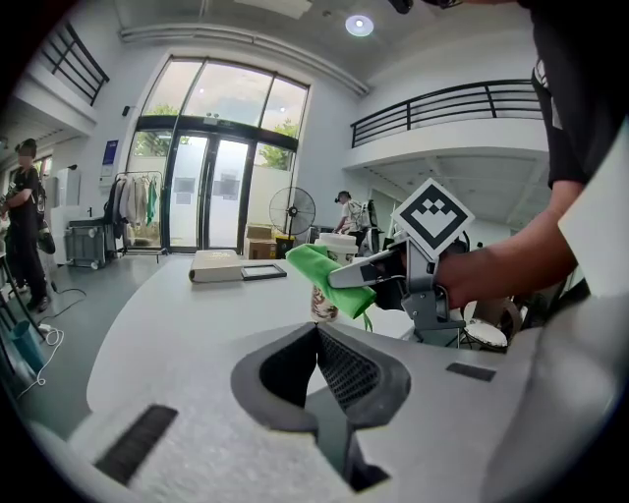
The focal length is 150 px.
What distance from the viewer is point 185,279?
361 mm

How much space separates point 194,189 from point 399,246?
3404 mm

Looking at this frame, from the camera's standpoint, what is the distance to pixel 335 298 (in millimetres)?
211

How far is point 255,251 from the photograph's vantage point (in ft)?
7.822

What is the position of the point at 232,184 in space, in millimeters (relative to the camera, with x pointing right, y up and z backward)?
(-1655, 1327, -2619)

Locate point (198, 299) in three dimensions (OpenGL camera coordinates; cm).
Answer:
(-28.4, -12.0, -29.7)

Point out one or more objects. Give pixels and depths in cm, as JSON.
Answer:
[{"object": "cloth", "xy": [324, 271], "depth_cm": 22.8}, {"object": "cup", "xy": [322, 307], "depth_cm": 30.5}]

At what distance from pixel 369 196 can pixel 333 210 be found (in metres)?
1.401

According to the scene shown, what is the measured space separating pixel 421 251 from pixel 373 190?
4.866m

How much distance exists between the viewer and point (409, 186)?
4223mm

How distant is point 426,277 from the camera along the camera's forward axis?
125 millimetres

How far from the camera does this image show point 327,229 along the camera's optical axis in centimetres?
285.1

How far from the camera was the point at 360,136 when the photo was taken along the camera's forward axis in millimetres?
3156

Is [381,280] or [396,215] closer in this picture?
[396,215]

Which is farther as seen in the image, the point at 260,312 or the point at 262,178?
the point at 262,178

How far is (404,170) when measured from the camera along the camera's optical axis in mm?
3216

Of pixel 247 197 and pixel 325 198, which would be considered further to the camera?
pixel 325 198

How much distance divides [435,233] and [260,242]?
2.509m
